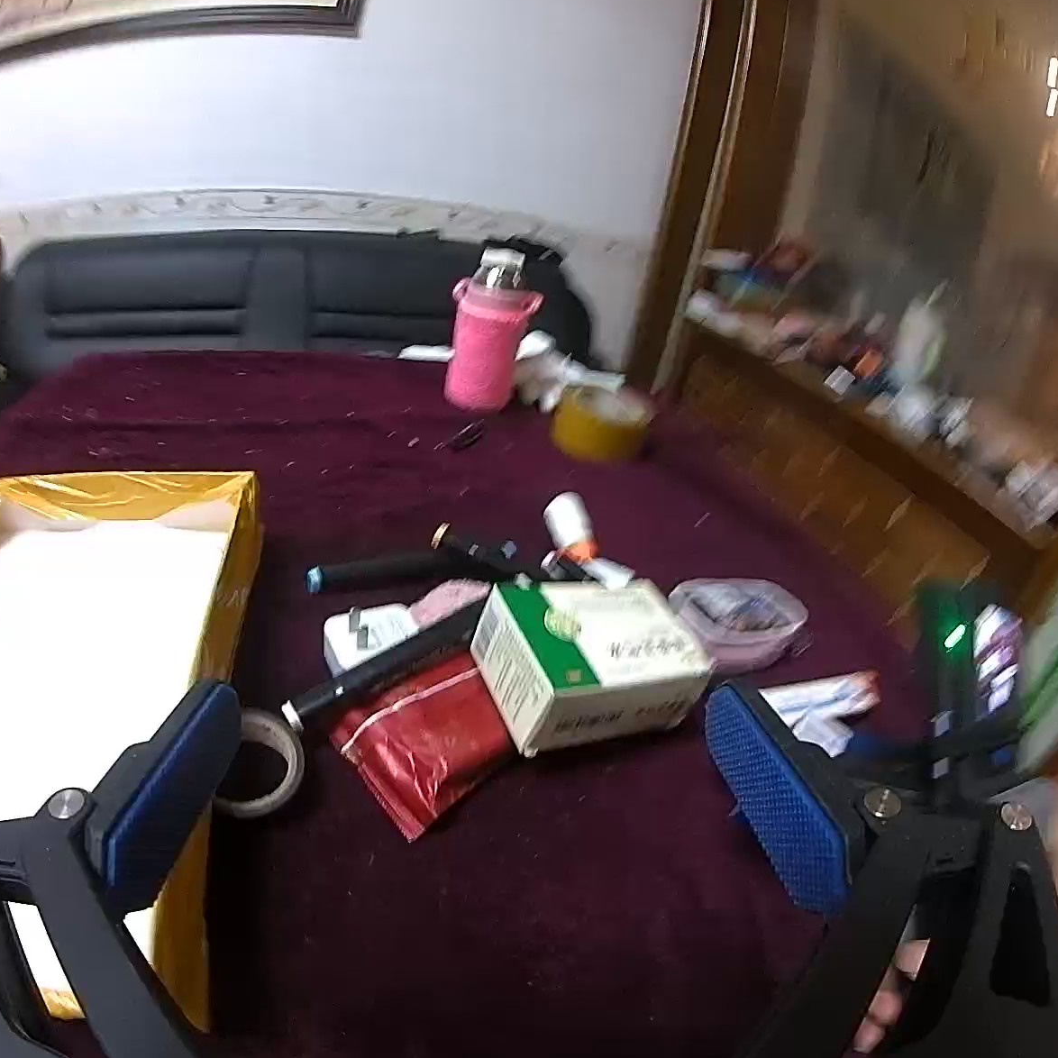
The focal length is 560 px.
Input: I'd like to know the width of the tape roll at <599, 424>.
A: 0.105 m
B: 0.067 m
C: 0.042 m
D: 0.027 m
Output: A
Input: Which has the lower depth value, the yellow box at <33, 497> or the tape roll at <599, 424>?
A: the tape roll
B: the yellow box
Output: B
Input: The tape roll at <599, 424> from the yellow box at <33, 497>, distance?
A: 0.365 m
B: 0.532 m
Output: B
